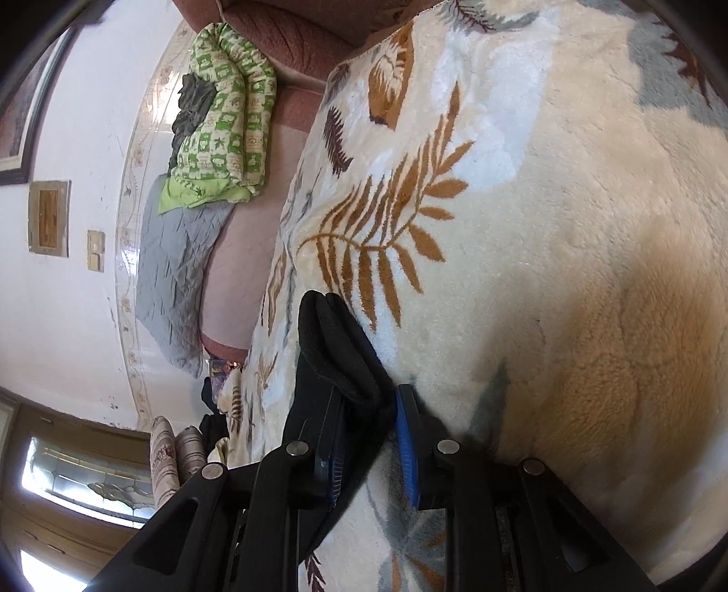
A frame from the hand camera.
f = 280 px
For this image, is the camera closer to the point at (x=354, y=183) or not, when compared with the point at (x=526, y=380)? Answer yes or no. No
Give the 3D distance separating the point at (x=496, y=191) and the point at (x=538, y=355). 6 centimetres
Estimate the distance from the camera to the point at (x=496, y=191). 9 centimetres
Looking at this photo, what's the depth of the point at (x=538, y=355)? 7 centimetres
Please tell me the depth of the point at (x=501, y=356) as seen from the camera. 9 centimetres
